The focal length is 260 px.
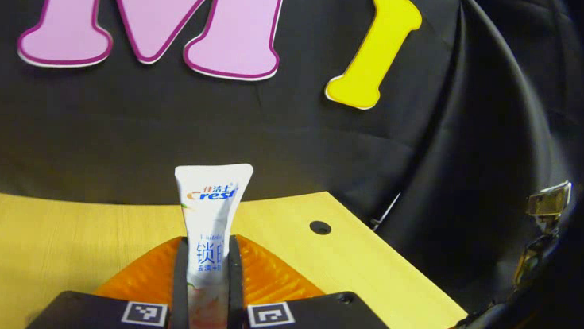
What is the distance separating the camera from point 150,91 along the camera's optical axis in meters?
0.290

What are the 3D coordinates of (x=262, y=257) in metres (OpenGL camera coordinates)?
(-0.011, -0.053, -0.120)

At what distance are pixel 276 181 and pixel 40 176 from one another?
0.483 metres

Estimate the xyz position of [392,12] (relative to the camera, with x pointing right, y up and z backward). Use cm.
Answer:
(23.3, 31.9, -40.2)

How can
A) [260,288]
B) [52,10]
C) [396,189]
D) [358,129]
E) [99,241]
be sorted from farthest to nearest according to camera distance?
[396,189] → [358,129] → [99,241] → [52,10] → [260,288]

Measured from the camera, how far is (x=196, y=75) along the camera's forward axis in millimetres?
309

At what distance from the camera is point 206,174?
144mm

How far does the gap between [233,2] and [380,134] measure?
0.515m

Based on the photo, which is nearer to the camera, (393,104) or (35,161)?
(35,161)

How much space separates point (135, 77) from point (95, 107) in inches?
3.05

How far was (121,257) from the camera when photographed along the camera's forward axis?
32.8 cm

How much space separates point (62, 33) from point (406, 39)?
0.633 metres

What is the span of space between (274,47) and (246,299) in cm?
35.8

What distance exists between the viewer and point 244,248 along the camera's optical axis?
0.129m

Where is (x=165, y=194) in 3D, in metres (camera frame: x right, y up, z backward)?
(-0.238, -0.072, -0.445)

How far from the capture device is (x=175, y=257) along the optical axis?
4.27 inches

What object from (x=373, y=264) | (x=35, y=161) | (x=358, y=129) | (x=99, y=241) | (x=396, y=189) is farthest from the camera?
(x=396, y=189)

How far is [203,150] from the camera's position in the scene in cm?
41.0

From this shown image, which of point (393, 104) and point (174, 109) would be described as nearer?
point (174, 109)

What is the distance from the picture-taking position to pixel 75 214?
0.345 m

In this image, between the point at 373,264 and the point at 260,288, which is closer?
the point at 260,288

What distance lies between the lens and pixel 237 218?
1.715 feet

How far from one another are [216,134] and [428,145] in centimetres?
66.7
